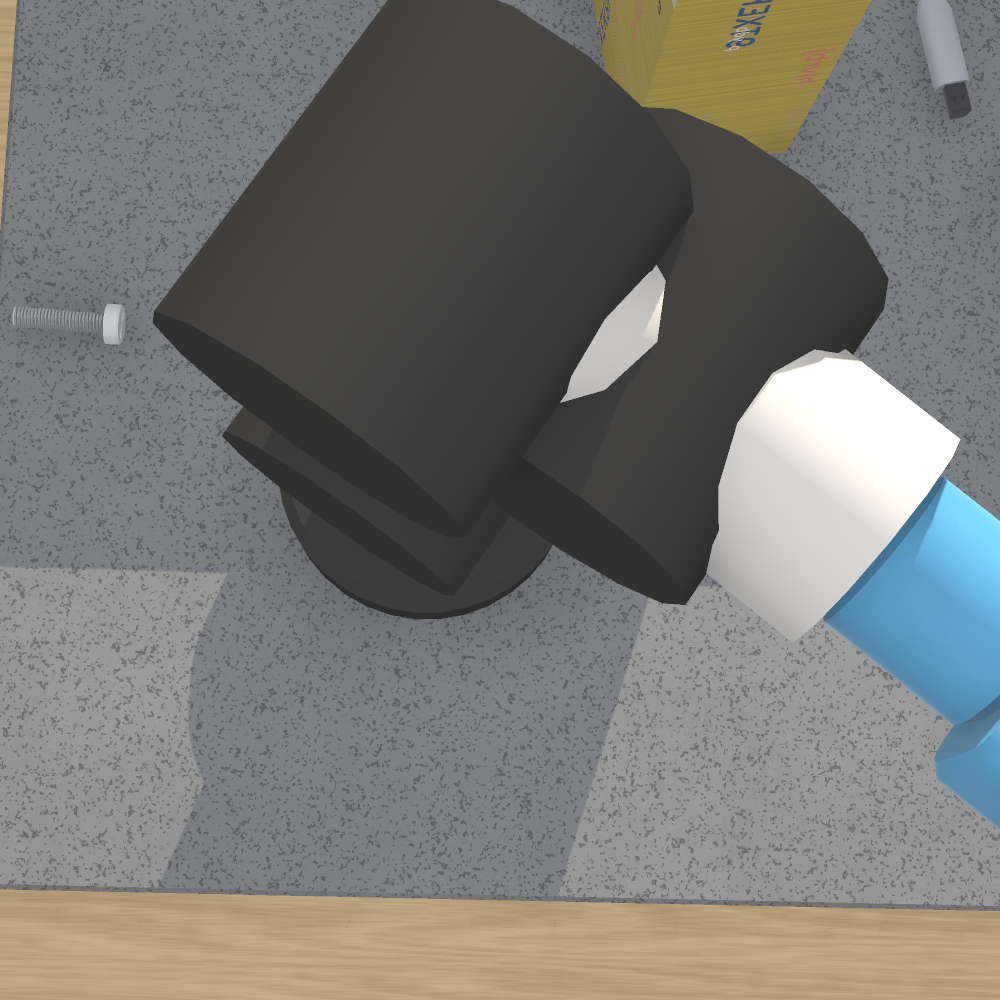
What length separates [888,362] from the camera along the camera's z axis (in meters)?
0.663

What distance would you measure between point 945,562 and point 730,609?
0.260 meters

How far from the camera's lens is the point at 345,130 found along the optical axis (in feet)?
1.129

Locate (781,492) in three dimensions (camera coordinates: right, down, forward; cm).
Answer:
(6.3, -0.2, 38.3)

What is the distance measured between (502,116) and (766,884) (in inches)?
14.83

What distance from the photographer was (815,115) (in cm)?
67.8

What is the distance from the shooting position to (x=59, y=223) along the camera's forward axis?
25.97 inches

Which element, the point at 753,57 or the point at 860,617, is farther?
the point at 753,57

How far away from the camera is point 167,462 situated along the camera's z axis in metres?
0.647

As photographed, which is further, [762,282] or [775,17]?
[775,17]

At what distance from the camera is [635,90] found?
0.615 metres

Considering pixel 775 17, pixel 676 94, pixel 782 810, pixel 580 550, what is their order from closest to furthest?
pixel 580 550 < pixel 775 17 < pixel 676 94 < pixel 782 810

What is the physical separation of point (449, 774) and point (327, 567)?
0.300ft

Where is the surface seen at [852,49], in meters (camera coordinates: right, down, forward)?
(0.141, -0.180, 0.683)

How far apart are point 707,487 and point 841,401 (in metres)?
0.037

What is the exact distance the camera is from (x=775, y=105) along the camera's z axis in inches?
24.48

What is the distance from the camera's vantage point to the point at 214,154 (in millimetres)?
666
